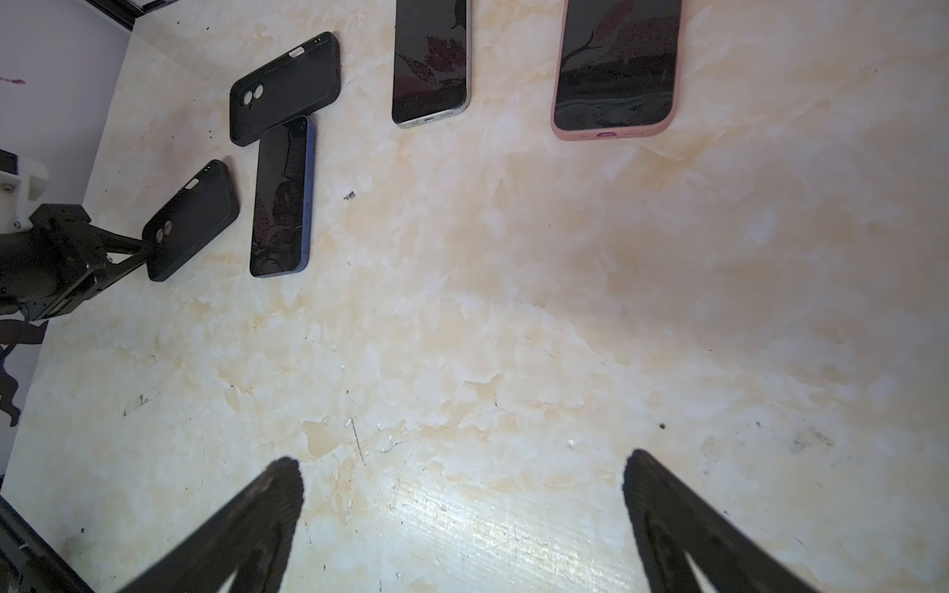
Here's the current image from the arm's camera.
### how far is the pink-cased dark-screened phone at (621, 38) away from the gripper tips
259mm.

### how far is the black phone case at (301, 87) away from the gripper tips
382mm.

### how far is the pink case at (630, 130) away from the gripper tips
210mm.

### how far is the dark phone at (433, 38) away from the gripper tips
307mm.

### how far is the blue-edged phone at (288, 143) away from the gripper tips
341mm.

